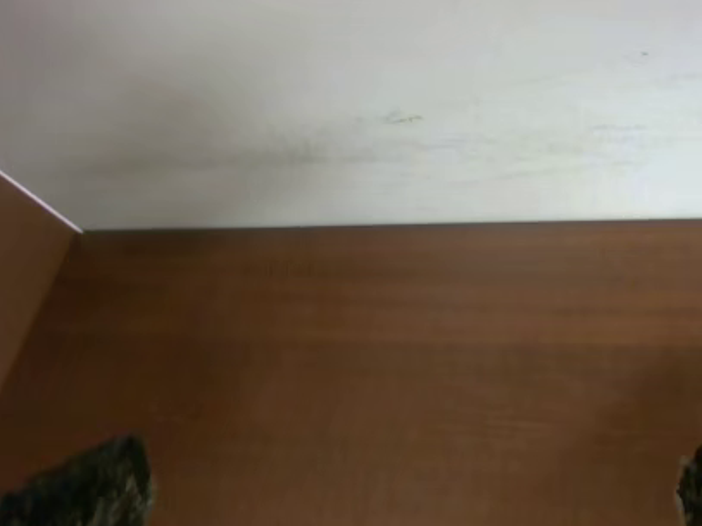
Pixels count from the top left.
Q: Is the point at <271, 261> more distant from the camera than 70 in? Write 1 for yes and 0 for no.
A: 0
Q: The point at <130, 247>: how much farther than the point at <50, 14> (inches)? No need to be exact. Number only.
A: 12
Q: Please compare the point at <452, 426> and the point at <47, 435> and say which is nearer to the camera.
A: point at <452, 426>
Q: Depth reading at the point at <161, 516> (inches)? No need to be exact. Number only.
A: 23
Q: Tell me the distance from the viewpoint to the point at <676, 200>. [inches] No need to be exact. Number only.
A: 22
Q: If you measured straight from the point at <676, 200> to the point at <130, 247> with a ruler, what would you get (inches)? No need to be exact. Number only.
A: 27
